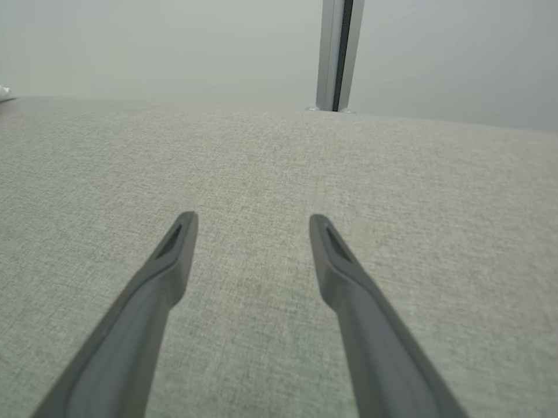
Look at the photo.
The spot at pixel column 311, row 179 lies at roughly 0.20 meters from the camera.
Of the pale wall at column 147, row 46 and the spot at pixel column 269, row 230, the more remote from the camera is the pale wall at column 147, row 46.
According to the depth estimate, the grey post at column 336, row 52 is 0.53 meters from the camera.
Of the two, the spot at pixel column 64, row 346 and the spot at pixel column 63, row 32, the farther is the spot at pixel column 63, row 32.
